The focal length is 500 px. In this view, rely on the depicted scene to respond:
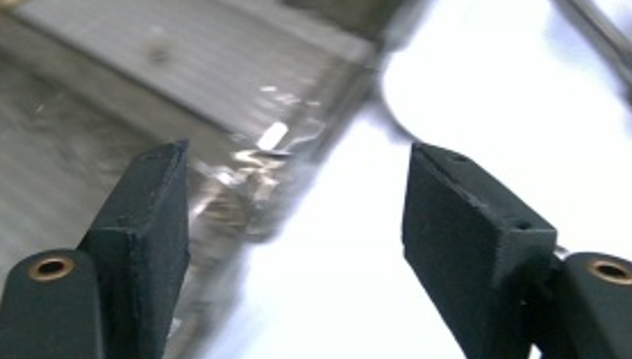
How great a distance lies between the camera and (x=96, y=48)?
304mm

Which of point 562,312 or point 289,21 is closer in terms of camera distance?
point 562,312

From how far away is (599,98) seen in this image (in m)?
0.358

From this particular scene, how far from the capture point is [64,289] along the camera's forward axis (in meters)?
0.060

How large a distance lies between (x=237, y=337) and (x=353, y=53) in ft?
0.674

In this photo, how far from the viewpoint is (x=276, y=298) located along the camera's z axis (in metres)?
0.238

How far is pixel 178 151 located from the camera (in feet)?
0.310

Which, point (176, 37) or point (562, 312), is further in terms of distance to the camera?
point (176, 37)

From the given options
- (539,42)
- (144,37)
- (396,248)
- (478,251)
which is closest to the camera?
(478,251)

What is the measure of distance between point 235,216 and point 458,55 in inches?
9.60

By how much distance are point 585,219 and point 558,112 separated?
8.1cm

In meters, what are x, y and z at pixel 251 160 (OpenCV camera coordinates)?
(-0.025, -0.007, 0.186)

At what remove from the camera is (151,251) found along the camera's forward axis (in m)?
0.070

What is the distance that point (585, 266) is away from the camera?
0.072 m

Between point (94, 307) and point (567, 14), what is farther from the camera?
point (567, 14)

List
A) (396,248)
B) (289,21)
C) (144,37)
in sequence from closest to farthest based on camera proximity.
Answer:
(396,248)
(144,37)
(289,21)

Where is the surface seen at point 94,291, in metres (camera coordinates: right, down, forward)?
(-0.028, 0.014, 0.060)

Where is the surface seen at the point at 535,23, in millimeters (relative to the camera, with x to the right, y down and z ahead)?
(167, -120, 394)

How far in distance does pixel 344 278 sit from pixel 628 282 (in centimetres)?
18.6

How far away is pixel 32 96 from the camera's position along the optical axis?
214 millimetres

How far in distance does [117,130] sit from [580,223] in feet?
0.829

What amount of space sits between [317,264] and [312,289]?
13mm

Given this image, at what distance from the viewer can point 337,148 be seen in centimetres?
29.3
